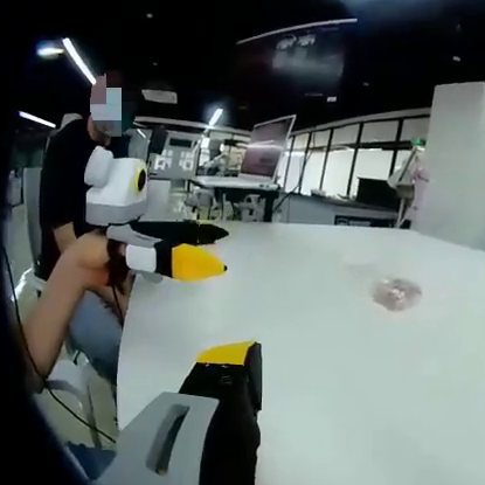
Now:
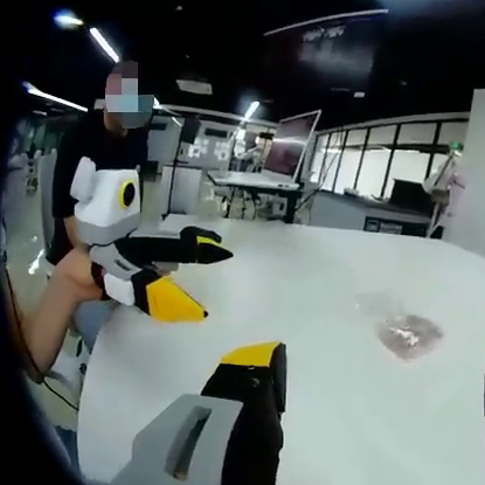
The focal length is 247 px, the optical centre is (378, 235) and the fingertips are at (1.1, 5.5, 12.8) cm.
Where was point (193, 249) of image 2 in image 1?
[194, 232]
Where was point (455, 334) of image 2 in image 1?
[438, 309]
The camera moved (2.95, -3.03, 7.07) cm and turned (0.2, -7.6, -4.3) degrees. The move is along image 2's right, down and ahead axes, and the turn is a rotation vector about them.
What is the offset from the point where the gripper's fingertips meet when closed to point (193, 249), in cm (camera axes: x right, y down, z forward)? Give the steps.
Match in image 1: (194, 232)
Lens distortion: too large to triangulate
Depth: about 22.1 cm
Right of the camera: about -20.9 cm
Down from the camera: about 1.6 cm
From the fingertips = (right, down, depth) - fingertips = (-20.9, 1.6, 22.1) - (1.1, 5.5, 12.8) = (-22.0, -3.9, 9.3) cm
Between the fingers? no
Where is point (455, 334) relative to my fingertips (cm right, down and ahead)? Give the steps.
Match in image 1: (438, 309)
Lens distortion: too large to triangulate
Depth: about 33.6 cm
Right of the camera: about 11.5 cm
Down from the camera: about 14.9 cm
From the fingertips = (right, down, depth) - fingertips = (11.5, 14.9, 33.6) - (1.1, 5.5, 12.8) = (10.4, 9.4, 20.8) cm
Between the fingers? no
